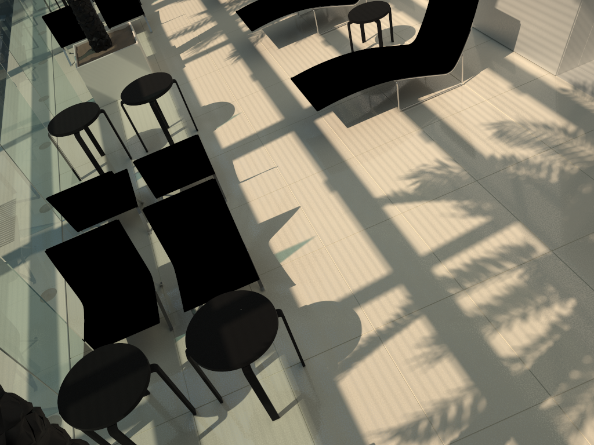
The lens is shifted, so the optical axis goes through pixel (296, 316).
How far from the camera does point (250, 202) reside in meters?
5.62

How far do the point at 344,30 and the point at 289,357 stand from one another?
5.79 metres

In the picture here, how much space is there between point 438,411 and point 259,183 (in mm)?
3420

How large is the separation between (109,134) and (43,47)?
1.59 metres

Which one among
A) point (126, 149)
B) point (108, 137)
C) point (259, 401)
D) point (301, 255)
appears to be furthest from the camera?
point (108, 137)

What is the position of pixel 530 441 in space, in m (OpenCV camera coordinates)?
(1.55, 0.83, 3.37)

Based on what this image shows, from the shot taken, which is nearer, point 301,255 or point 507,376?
point 507,376

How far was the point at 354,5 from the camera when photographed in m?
8.07

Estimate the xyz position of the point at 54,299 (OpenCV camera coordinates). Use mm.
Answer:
(-2431, -167, 5065)

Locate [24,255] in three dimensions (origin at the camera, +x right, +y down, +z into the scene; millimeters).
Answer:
(-2604, -581, 4836)

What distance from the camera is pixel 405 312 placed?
4.24 metres

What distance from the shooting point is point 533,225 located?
176 inches

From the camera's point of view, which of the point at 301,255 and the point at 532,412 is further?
the point at 301,255

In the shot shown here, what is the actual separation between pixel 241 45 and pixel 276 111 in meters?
2.32

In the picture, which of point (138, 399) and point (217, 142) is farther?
point (217, 142)

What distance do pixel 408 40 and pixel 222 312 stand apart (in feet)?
17.9

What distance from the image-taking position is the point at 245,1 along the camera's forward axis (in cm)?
927

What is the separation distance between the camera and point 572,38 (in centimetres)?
543

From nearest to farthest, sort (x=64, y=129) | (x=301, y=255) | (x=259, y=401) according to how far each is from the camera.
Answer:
(x=259, y=401) → (x=301, y=255) → (x=64, y=129)

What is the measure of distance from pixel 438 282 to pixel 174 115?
493 cm

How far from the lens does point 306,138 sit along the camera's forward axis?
20.1 feet

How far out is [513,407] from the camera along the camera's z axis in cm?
353

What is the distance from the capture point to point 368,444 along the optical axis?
3617 mm
